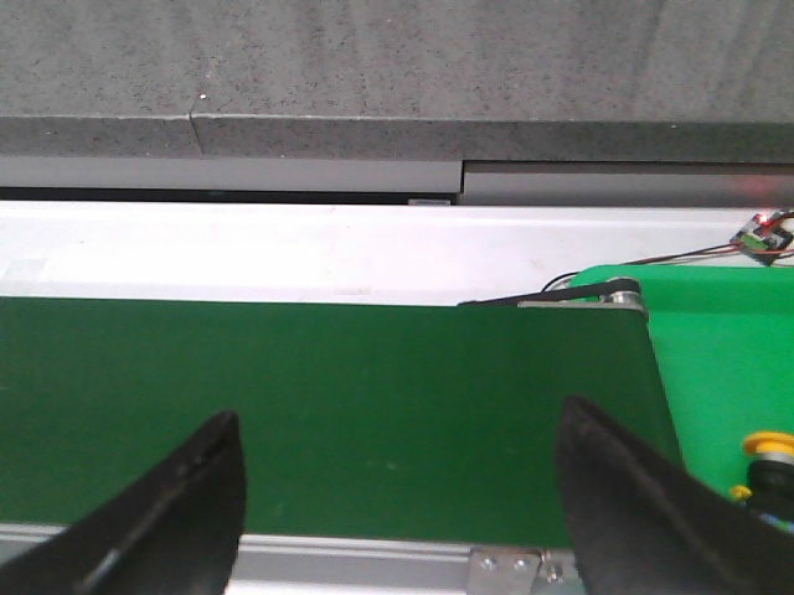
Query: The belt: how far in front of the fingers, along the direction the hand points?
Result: Around 19.7 cm.
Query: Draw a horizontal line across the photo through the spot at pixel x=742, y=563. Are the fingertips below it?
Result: No.
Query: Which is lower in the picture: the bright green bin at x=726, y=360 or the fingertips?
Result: The fingertips.
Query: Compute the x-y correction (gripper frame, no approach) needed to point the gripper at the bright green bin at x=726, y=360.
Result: 22.8 cm right, then 13.1 cm down.
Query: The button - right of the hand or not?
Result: Yes.
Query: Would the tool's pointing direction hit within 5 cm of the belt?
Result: No.
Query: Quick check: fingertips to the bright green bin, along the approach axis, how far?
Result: Around 28.9 cm.
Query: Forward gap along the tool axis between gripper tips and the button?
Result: Around 20.6 cm.
